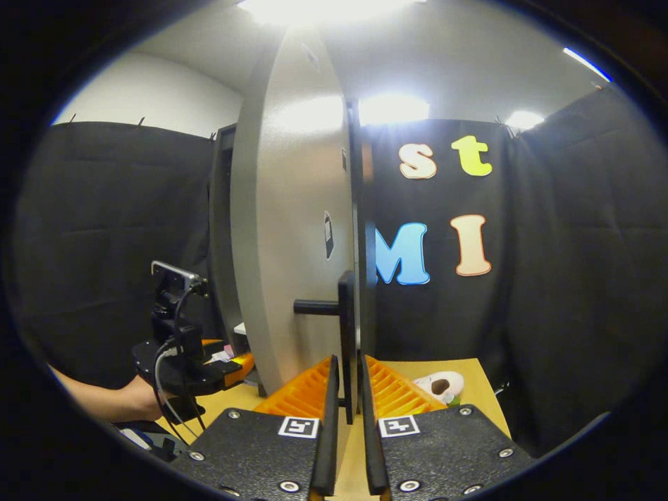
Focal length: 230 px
Q: Pixel 516,306 is how far from the camera? I need it in cm. Roughly is fine.
A: Approx. 76 centimetres
Q: Does pixel 452,260 or pixel 406,132 sit farther from the camera?
A: Pixel 406,132
Q: How far into the scene is pixel 480,401, counting from the camera? I need it in cm. Roughly is fine.
A: Approx. 42 centimetres
Q: Of pixel 256,139 and pixel 473,134, which one is farther from the camera?
A: Pixel 473,134
